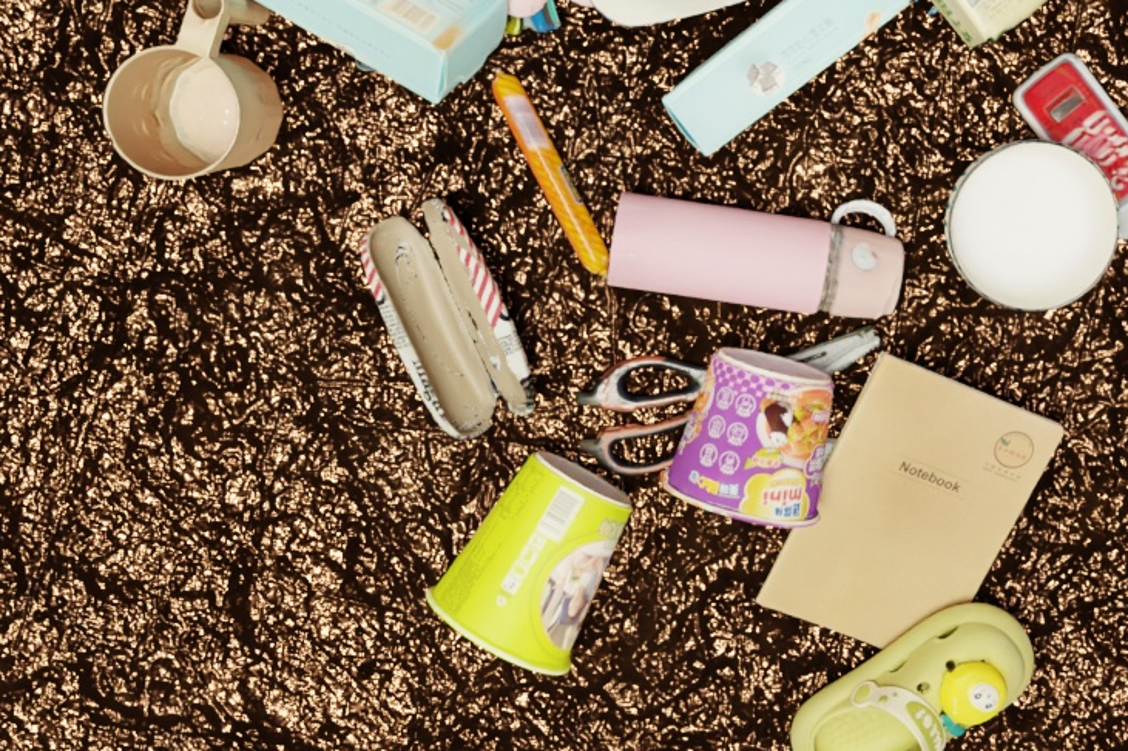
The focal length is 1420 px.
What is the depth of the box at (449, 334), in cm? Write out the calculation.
Edge pixels: (388, 218), (486, 430)
Physical size across the line of sight ~ 16.0 cm
Size in the image = sqrt((486 - 388)**2 + (430 - 218)**2) = 234 px
Depth = focal length * physical size / size in the image = 1420 * 16.0 / 234 = 97.1 cm
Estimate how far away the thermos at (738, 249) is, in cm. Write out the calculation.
Edge pixels: (611, 237), (902, 280)
Physical size across the line of sight ~ 20.3 cm
Size in the image = sqrt((902 - 611)**2 + (280 - 237)**2) = 294 px
Depth = focal length * physical size / size in the image = 1420 * 20.3 / 294 = 98.0 cm
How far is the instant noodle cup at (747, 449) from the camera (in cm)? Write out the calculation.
Edge pixels: (775, 355), (736, 520)
Physical size across the line of sight ~ 11.4 cm
Size in the image = sqrt((775 - 736)**2 + (520 - 355)**2) = 170 px
Depth = focal length * physical size / size in the image = 1420 * 11.4 / 170 = 95.2 cm
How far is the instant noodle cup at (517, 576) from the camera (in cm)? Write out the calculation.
Edge pixels: (591, 472), (484, 649)
Physical size across the line of sight ~ 14.3 cm
Size in the image = sqrt((591 - 484)**2 + (649 - 472)**2) = 207 px
Depth = focal length * physical size / size in the image = 1420 * 14.3 / 207 = 98.1 cm
